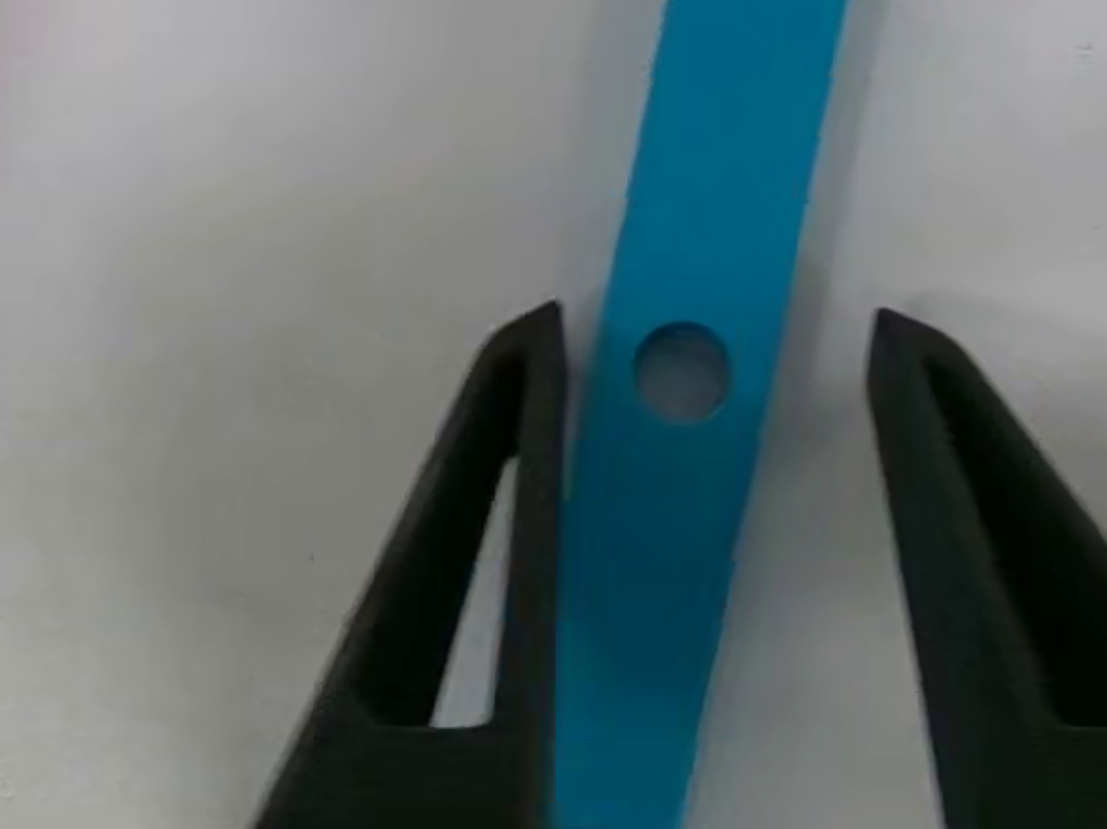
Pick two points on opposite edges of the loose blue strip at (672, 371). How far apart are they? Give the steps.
Physical size: about 1.7 cm
Opposite edges: (590, 354), (771, 392)
Size in the image = sqrt((771 - 590)^2 + (392 - 354)^2) = 185 px
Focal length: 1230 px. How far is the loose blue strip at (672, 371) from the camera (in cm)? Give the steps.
Depth = focal length * physical size / size in the image = 1230 * 1.7 / 185 = 11.3 cm
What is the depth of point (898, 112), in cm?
11.6
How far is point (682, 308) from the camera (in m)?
0.114
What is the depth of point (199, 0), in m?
0.112
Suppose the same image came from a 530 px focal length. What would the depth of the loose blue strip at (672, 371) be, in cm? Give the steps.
Depth = focal length * physical size / size in the image = 530 * 1.7 / 185 = 4.9 cm
